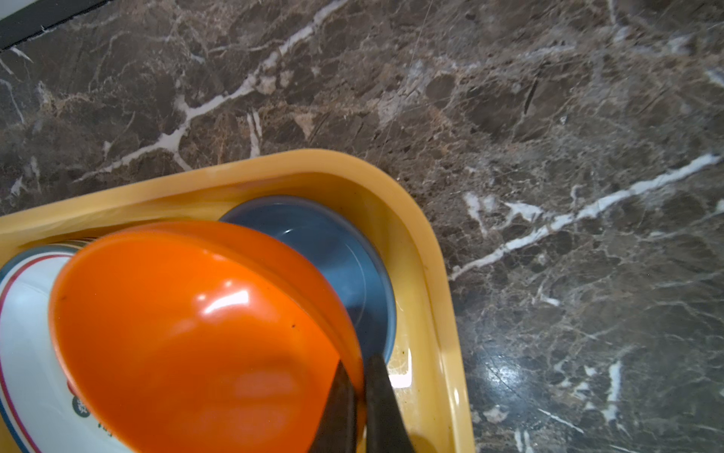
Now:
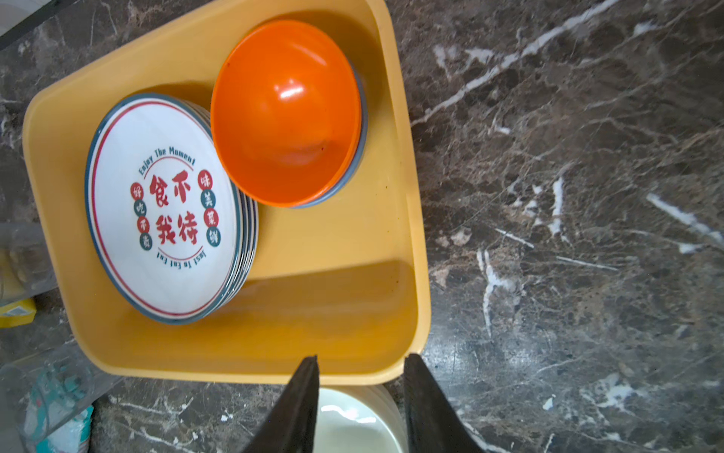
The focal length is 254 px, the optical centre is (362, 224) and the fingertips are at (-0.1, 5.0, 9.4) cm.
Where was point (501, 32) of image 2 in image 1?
[552, 187]
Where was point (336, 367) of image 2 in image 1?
out of view
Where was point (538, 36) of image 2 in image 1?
[599, 198]
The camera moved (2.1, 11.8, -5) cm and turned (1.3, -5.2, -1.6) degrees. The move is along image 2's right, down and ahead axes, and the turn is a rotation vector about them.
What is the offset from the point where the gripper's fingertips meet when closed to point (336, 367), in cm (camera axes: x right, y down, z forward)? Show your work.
Match in image 1: out of view, so can't triangulate
Depth by eye ≈ 18.0 cm
Right of the camera ≈ -1.8 cm
Down from the camera ≈ 9.5 cm
From the fingertips = (right, down, depth) − fingertips = (-1.8, 9.5, 18.0) − (-0.1, 5.0, 9.4) = (-1.7, 4.5, 8.6) cm
Between the fingers? no
